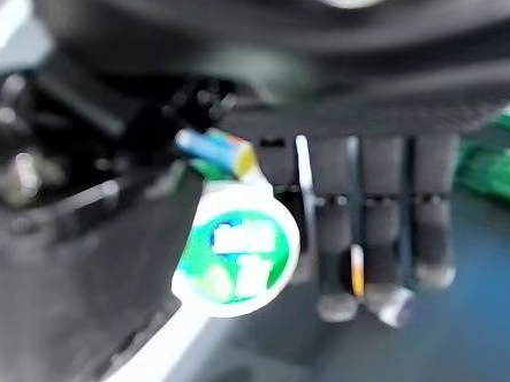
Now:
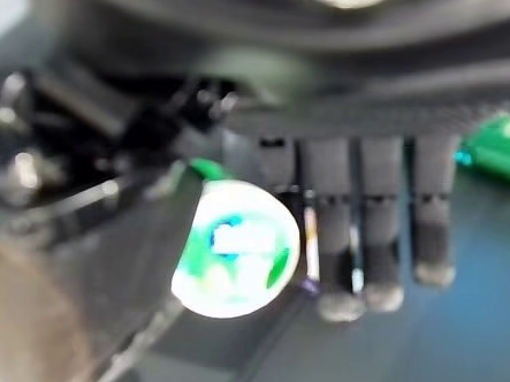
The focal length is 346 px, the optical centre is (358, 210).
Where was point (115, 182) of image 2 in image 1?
on the gripper
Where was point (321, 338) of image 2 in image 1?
[371, 339]
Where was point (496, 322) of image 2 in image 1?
[509, 326]
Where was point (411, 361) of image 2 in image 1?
[441, 357]
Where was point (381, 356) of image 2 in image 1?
[418, 352]
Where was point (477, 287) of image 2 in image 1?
[493, 297]
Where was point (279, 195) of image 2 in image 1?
on the gripper
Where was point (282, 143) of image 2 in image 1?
on the gripper
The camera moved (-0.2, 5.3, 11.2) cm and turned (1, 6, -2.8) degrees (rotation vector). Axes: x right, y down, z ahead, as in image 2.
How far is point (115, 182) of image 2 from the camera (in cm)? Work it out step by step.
In image 1: it moves with the camera, so can't triangulate
Estimated depth ≈ 9.1 cm
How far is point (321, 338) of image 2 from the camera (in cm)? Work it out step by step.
In image 1: (371, 339)
Lens distortion: small
Without the rotation = (371, 339) rotated by (-1, -6, 2.8) degrees = (328, 346)
Parallax in y = 346 - 338 = 8 px, too small to triangulate
Estimated depth ≈ 37.3 cm
